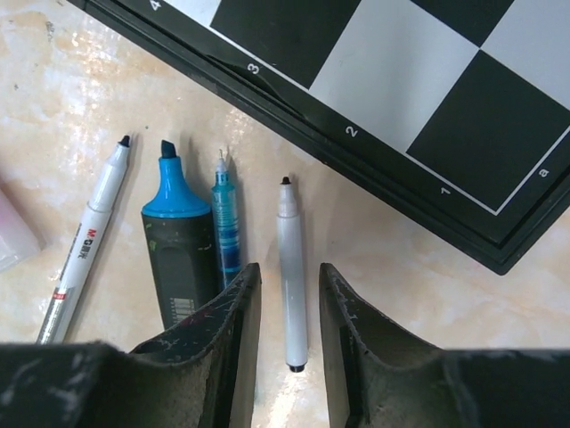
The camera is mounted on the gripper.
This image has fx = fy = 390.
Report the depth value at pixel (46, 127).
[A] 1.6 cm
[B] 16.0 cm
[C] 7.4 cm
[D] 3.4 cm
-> [B]
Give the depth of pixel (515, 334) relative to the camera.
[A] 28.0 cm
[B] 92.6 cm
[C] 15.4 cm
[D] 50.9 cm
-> [C]
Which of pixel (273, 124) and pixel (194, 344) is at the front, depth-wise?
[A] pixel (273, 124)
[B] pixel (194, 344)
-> [B]
